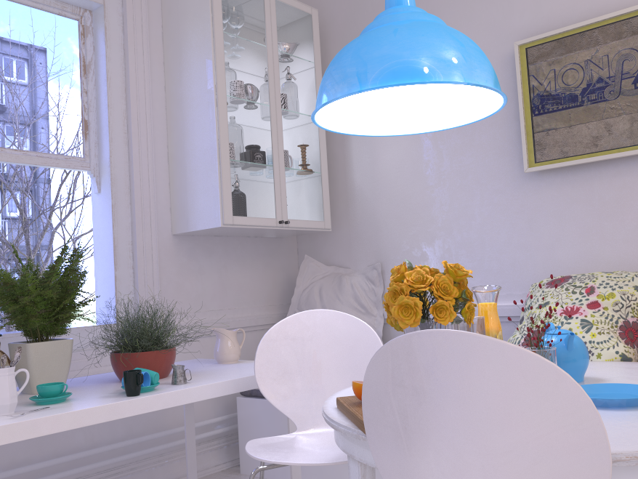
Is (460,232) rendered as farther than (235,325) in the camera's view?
No

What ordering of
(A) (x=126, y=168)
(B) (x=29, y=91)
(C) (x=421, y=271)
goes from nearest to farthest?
1. (C) (x=421, y=271)
2. (B) (x=29, y=91)
3. (A) (x=126, y=168)

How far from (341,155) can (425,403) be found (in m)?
2.92

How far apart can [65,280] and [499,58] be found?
225 centimetres

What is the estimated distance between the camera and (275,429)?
3115mm

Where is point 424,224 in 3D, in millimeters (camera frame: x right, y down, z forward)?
(564, -78, 3447)

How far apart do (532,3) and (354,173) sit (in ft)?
4.29

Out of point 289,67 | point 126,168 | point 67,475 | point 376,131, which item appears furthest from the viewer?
point 289,67

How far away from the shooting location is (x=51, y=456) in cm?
277

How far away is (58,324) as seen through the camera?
7.41ft

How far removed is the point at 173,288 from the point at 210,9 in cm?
140

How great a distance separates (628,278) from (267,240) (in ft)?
6.65

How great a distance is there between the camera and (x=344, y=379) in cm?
218

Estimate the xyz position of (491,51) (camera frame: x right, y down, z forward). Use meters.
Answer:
(0.86, -0.94, 3.21)

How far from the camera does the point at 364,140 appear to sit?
12.2ft

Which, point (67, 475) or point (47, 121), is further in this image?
point (47, 121)

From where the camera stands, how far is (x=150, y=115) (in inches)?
130

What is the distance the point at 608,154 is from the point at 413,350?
213cm

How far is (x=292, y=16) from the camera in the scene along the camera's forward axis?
11.9ft

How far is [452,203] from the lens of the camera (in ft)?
10.9

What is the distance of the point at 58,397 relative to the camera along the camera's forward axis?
1944 mm

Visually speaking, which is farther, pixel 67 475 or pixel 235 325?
pixel 235 325

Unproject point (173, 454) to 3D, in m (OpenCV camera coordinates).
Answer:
(-0.72, 1.07, 3.22)
